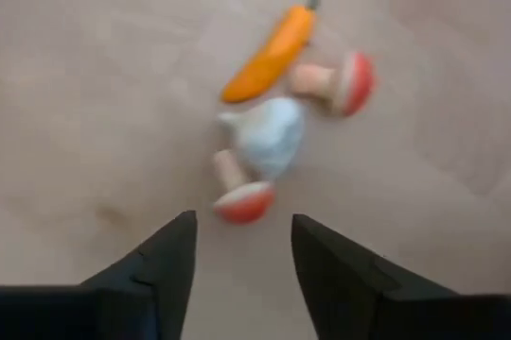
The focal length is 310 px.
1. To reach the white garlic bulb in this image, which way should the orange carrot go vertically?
down
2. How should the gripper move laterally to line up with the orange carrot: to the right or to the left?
right
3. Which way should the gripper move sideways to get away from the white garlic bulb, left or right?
left
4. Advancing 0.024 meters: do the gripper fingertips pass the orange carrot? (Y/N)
N
